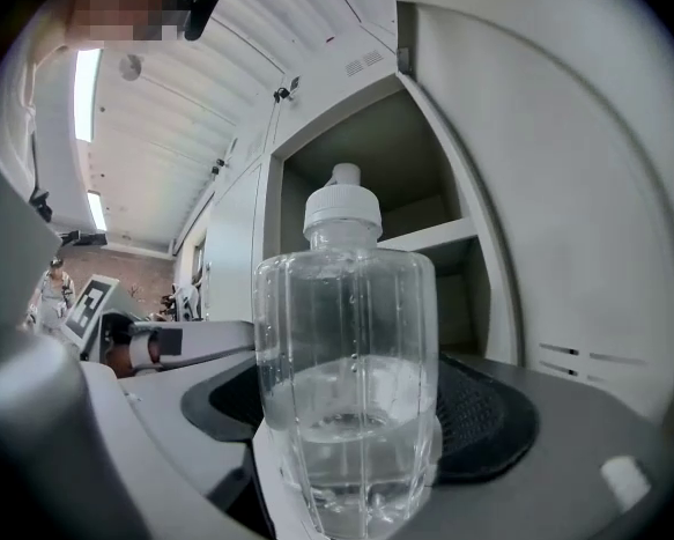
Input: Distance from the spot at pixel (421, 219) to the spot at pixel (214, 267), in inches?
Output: I'd say 22.1 inches.
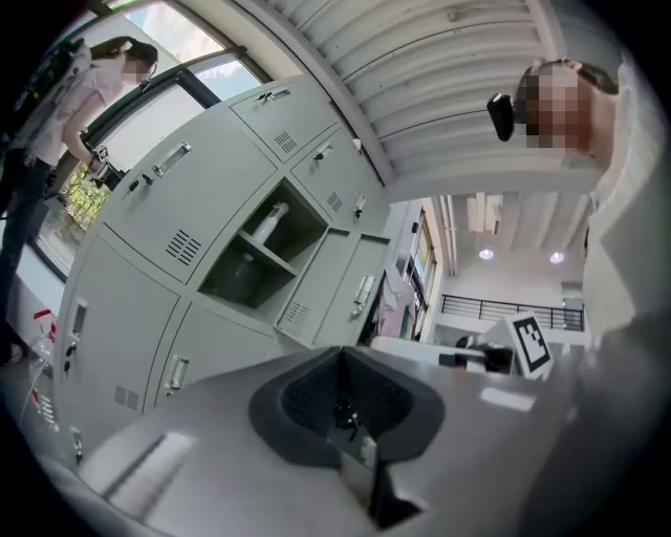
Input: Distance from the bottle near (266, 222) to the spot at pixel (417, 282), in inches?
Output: I'd say 142.5 inches.
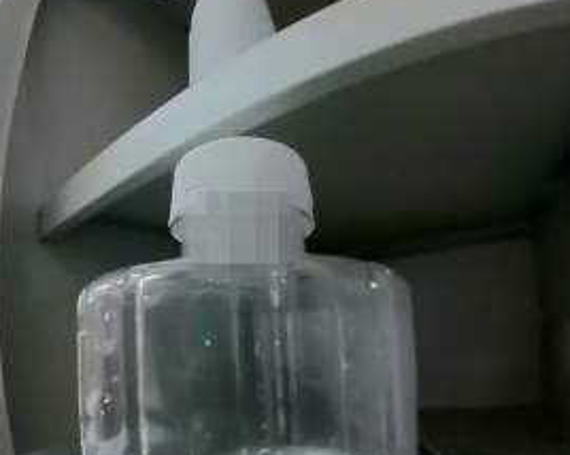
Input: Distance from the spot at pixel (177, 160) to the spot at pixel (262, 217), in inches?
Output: I'd say 1.8 inches.
